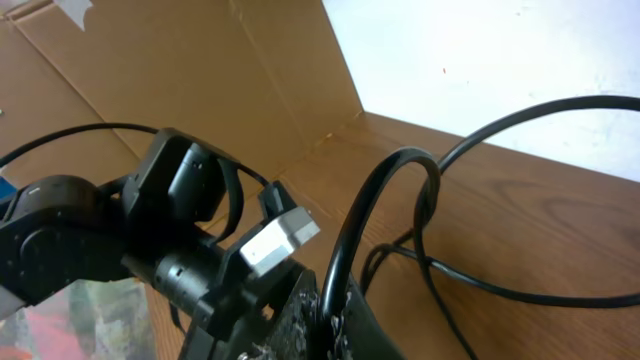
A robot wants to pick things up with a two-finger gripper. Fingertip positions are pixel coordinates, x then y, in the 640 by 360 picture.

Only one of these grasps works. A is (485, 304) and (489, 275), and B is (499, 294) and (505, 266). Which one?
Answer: A

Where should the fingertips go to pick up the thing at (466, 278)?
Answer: [[494, 305], [500, 280]]

